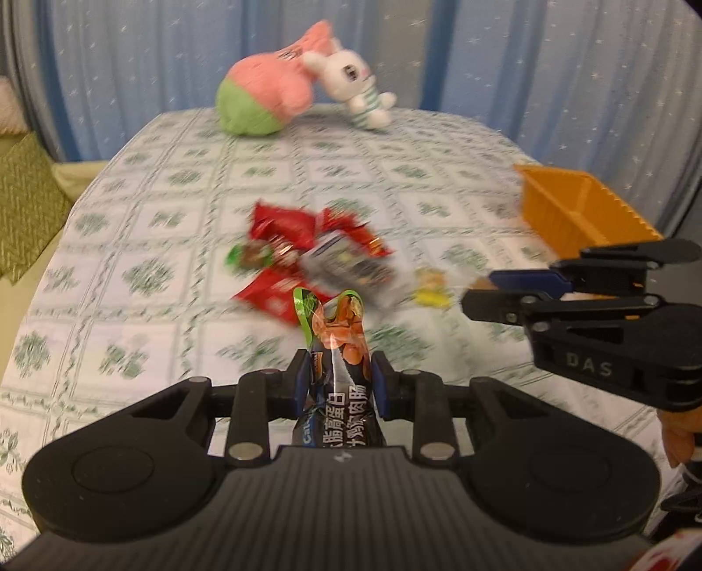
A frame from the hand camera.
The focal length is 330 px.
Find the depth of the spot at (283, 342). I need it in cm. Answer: 22.7
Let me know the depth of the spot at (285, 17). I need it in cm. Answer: 61.8
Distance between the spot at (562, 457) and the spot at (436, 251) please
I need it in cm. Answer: 28.0
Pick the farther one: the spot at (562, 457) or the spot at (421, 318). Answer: spot at (421, 318)
